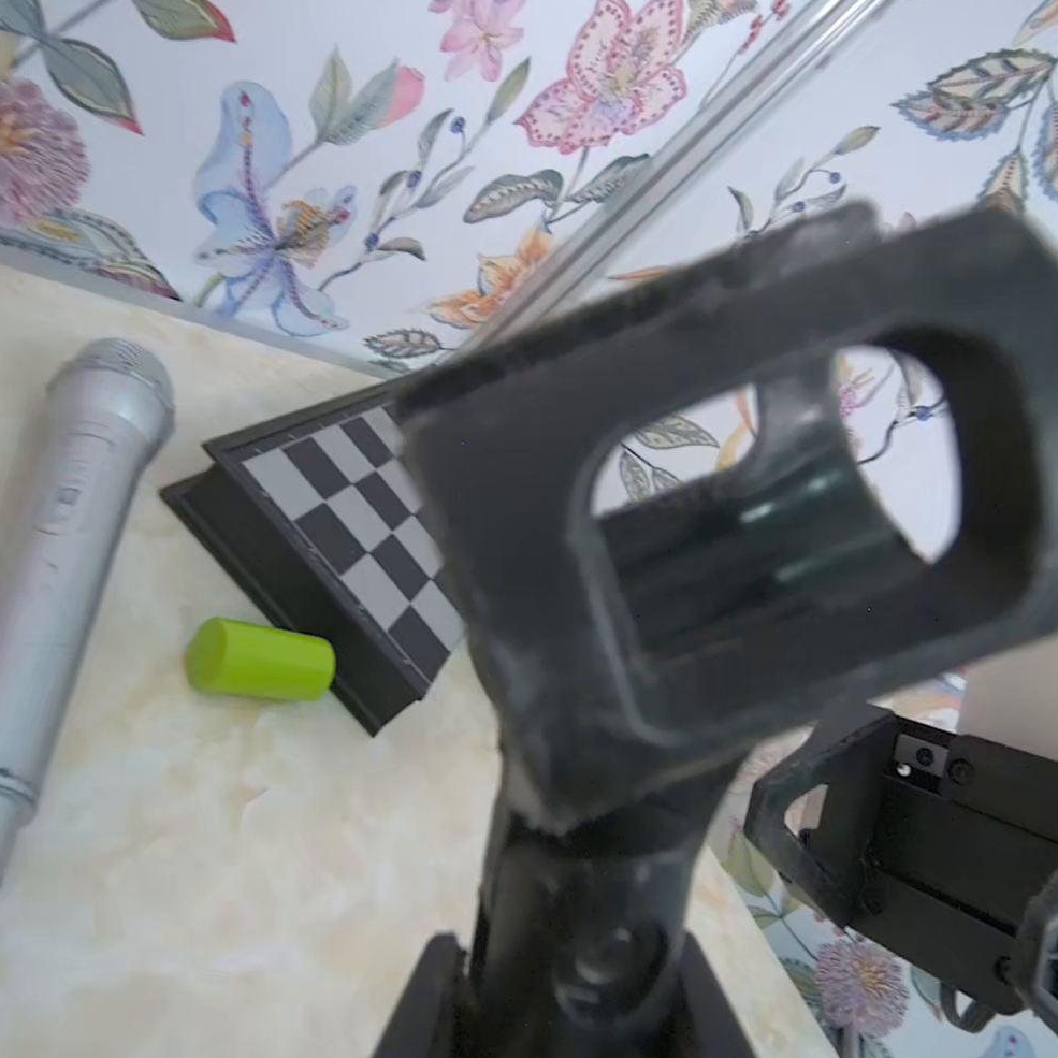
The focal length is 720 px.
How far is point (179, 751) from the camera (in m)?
0.292
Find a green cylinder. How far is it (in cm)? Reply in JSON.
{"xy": [247, 660], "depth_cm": 31.2}
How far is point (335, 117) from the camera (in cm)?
45.6
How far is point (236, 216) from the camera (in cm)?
47.4
